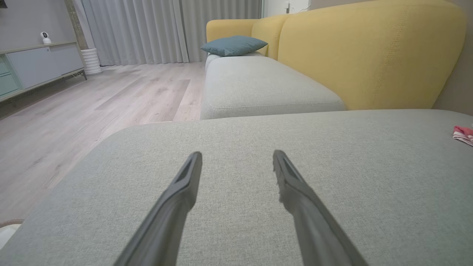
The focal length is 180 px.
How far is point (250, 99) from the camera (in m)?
0.67
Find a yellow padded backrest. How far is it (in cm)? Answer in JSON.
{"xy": [377, 48], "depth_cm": 58.3}
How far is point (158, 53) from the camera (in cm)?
338.2
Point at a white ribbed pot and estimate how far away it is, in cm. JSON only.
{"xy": [92, 69], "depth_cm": 266.6}
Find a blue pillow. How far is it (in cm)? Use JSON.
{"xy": [237, 45], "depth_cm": 159.3}
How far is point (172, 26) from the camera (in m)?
3.18
